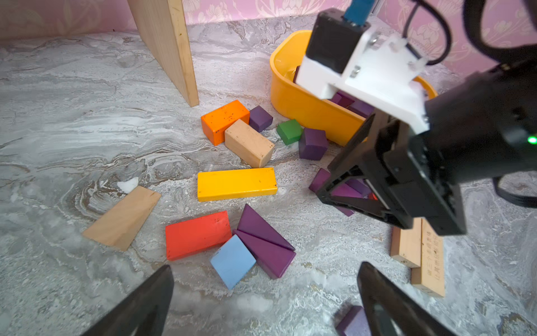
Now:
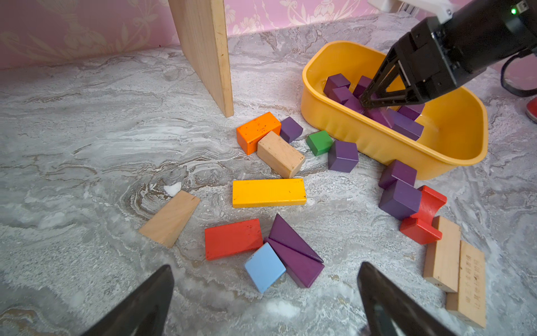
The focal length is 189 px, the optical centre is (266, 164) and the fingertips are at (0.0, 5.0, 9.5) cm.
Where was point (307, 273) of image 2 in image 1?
[279, 263]
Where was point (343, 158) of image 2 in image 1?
[313, 146]
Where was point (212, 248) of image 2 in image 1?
[175, 246]
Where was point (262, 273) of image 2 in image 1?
[230, 268]
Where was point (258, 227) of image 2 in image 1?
[226, 220]
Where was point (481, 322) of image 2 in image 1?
[441, 292]
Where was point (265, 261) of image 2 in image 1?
[234, 255]
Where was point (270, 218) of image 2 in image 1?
[240, 210]
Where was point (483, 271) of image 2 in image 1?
[441, 245]
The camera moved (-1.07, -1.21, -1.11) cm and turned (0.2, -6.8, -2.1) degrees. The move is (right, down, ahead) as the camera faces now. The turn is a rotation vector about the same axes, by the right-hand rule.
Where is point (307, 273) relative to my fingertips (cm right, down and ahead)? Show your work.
In image 1: (279, 263)
Lens distortion: small
Corrected for the turn = (279, 263) rotated by (-0.2, 6.8, 2.1) degrees = (298, 266)
Disparity in x = 298 - 307 = -9 px, too small to triangulate
Depth by eye ≈ 17.7 cm
Right of the camera ≈ 3.9 cm
Down from the camera ≈ 9.6 cm
Offset = (right, down, depth) - fingertips = (3.9, 9.6, 17.7) - (0.0, 5.0, 9.5) = (3.9, 4.6, 8.2) cm
Would closing now pinch that exact spot? no
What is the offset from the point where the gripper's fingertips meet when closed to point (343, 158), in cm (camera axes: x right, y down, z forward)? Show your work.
In image 1: (313, 146)
Lens distortion: small, but non-square pixels can throw off triangulation
Depth by eye ≈ 24.7 cm
Right of the camera = (x - centre x) × depth / focal length = (343 - 266) × 24.7 / 189 = 10.1 cm
Down from the camera = (y - centre y) × depth / focal length = (158 - 164) × 24.7 / 189 = -0.8 cm
Offset = (right, down, depth) - fingertips = (10.1, -0.8, 24.7) - (0.0, 5.0, 9.5) = (10.1, -5.8, 15.2) cm
Would closing now pinch that exact spot? no
